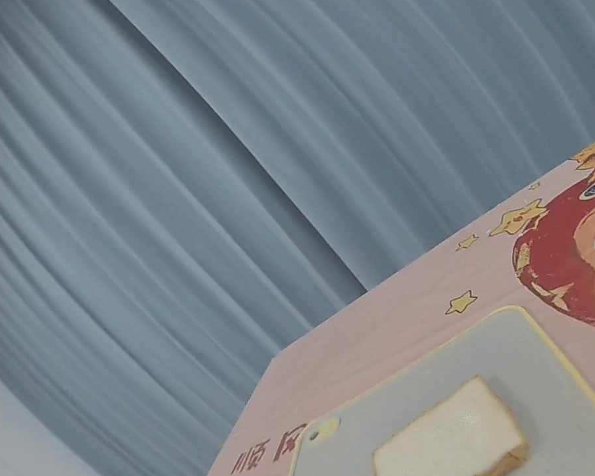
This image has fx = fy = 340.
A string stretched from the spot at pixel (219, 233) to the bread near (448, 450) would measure 44.1 in.
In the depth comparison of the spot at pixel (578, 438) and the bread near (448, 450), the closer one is the spot at pixel (578, 438).
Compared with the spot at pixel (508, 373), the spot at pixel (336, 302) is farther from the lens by 37.3 in.
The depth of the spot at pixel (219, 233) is 47.6 in.
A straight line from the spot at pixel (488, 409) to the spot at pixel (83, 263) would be 68.5 in long.
